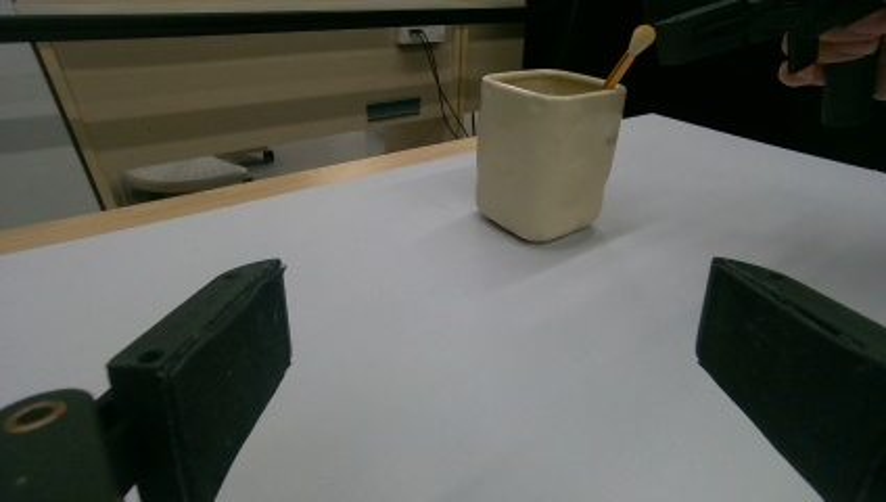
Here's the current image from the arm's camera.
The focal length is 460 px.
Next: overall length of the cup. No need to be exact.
14 centimeters

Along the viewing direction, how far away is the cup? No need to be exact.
28 centimeters

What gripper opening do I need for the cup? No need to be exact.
9 centimeters

